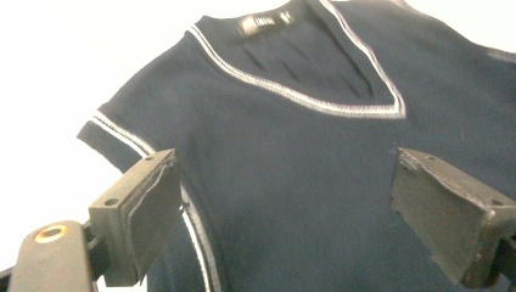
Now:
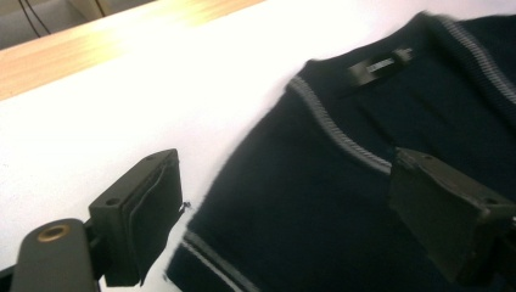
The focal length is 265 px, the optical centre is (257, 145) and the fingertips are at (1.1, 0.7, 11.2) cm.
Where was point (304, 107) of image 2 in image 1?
[201, 50]
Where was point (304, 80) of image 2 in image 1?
[201, 31]
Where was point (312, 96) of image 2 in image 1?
[205, 42]
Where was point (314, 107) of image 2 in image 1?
[210, 51]
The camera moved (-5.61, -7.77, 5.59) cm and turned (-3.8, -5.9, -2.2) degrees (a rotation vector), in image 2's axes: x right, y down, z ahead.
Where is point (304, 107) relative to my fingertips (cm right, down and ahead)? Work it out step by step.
In image 1: (201, 50)
Lens distortion: small
Without the rotation = (201, 50) rotated by (3.8, 5.9, 2.2) degrees = (232, 30)
Parallax in y = 30 - 107 = -77 px
Pixels from centre = 30 - 145 = -115 px
Depth = (focal length * move down - pixels from centre * move ahead) / parallax = (265 * (-7.77) - (-115) * 5.59) / (-77) = (-2059.05 - (-642.85)) / (-77) = -1416.2 / (-77) = 18.4 cm
Right of the camera = (x - centre x) * depth / focal length = (304 - 257) * 18.4 / 265 = 3.3 cm
Down from the camera = (y - centre y) * depth / focal length = (107 - 145) * 18.4 / 265 = -2.6 cm
Offset = (right, down, depth) - fingertips = (3.3, -2.6, 18.4) - (1.1, 0.7, 11.2) = (2.2, -3.3, 7.2) cm
Between the fingers? no
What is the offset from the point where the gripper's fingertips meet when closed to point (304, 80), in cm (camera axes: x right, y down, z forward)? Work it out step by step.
In image 1: (201, 31)
Lens distortion: small
Without the rotation = (201, 31) rotated by (3.8, 5.9, 2.2) degrees = (232, 10)
Parallax in x = 232 - 304 = -72 px
Pixels from centre = 232 - 257 = -25 px
Depth = (focal length * move right - pixels from centre * move ahead) / parallax = (265 * (-5.61) - (-25) * 5.59) / (-72) = (-1486.65 - (-139.75)) / (-72) = -1346.9 / (-72) = 18.7 cm
Right of the camera = (x - centre x) * depth / focal length = (304 - 257) * 18.7 / 265 = 3.3 cm
Down from the camera = (y - centre y) * depth / focal length = (80 - 145) * 18.7 / 265 = -4.6 cm
Offset = (right, down, depth) - fingertips = (3.3, -4.6, 18.7) - (1.1, 0.7, 11.2) = (2.2, -5.3, 7.5) cm
Between the fingers? no
